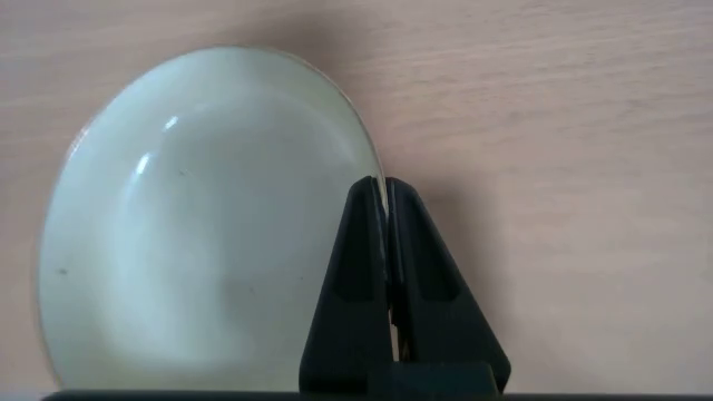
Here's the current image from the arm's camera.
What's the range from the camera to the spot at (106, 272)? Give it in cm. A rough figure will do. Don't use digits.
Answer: seventeen centimetres
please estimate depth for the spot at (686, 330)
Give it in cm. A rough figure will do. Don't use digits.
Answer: thirteen centimetres
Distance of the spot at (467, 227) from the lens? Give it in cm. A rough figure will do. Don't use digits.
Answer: sixteen centimetres
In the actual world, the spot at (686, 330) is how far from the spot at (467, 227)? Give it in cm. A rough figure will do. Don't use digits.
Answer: nine centimetres
